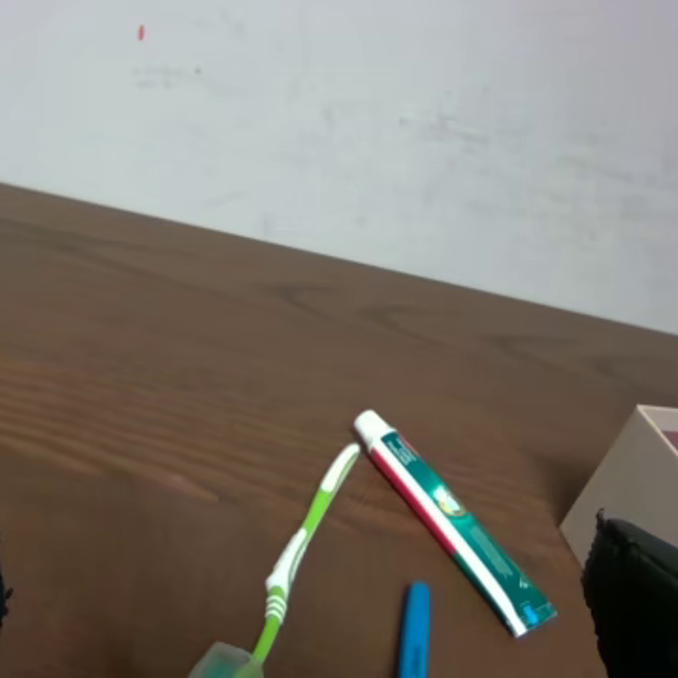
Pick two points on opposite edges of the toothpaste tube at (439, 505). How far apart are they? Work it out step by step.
True size ≈ 14.4 cm
Edge pixels: (365, 413), (538, 627)
Apparent size = √((538 - 365)² + (627 - 413)²) = 275 px
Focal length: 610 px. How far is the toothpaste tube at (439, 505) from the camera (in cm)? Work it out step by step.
Depth = focal length · true size / apparent size = 610 · 14.4 / 275 = 31.9 cm
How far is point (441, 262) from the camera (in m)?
0.615
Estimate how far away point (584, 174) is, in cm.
55.6
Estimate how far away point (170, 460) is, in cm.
34.0
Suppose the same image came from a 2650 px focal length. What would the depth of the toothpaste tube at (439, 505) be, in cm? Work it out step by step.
Depth = focal length · true size / apparent size = 2650 · 14.4 / 275 = 138.8 cm
